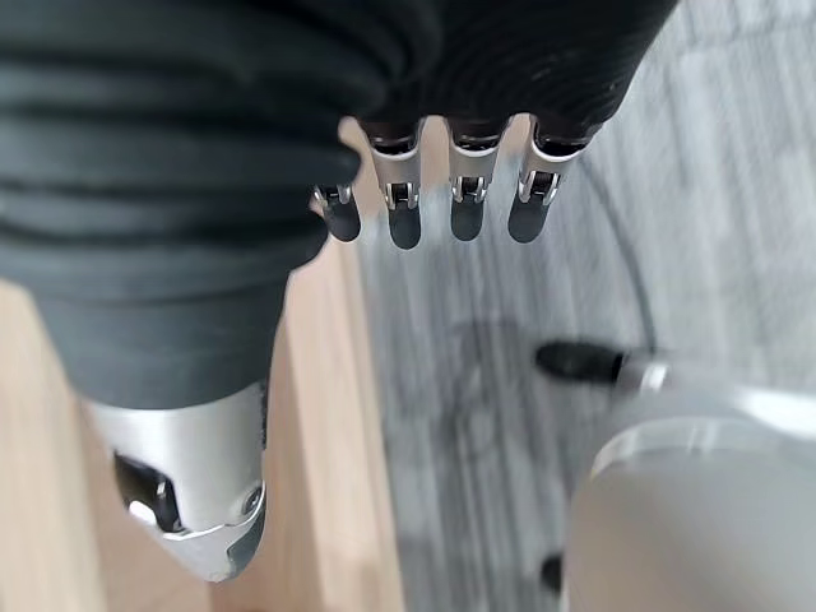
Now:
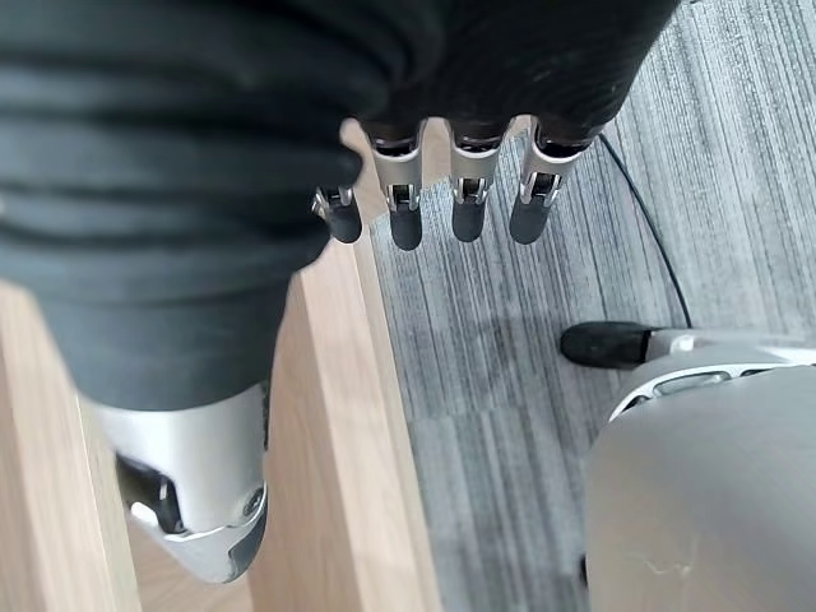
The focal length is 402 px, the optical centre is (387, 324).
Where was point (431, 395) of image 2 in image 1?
[408, 397]
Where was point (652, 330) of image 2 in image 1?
[623, 357]
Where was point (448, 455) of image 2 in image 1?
[420, 456]
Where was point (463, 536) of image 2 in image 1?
[430, 535]
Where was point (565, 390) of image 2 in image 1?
[538, 401]
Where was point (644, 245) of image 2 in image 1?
[623, 269]
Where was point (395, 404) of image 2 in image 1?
[372, 404]
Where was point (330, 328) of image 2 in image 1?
[313, 323]
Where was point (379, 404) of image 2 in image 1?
[356, 403]
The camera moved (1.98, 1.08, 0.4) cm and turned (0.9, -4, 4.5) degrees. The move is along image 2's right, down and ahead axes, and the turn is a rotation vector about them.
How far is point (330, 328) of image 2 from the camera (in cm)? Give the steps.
Match in image 1: (313, 323)
Lens distortion: small
Corrected for the turn = (313, 323) rotated by (-0.9, 4, -4.5) degrees = (342, 334)
Shift in x = 342 - 330 = 12 px
Pixels from centre = 342 - 387 = -45 px
Depth = (focal length · move right - pixels from centre · move ahead) / shift = (402 · 1.98 - (-45) · 0.4) / 12 = (795.96 - (-18)) / 12 = 813.96 / 12 = 67.8 cm
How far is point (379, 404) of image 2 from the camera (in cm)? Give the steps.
Match in image 1: (356, 403)
Lens distortion: small
Corrected for the turn = (356, 403) rotated by (-0.9, 4, -4.5) degrees = (391, 410)
Shift in x = 391 - 379 = 12 px
Pixels from centre = 391 - 387 = 4 px
Depth = (focal length · move right - pixels from centre · move ahead) / shift = (402 · 1.98 - 4 · 0.4) / 12 = (795.96 - 1.6) / 12 = 794.36 / 12 = 66.2 cm
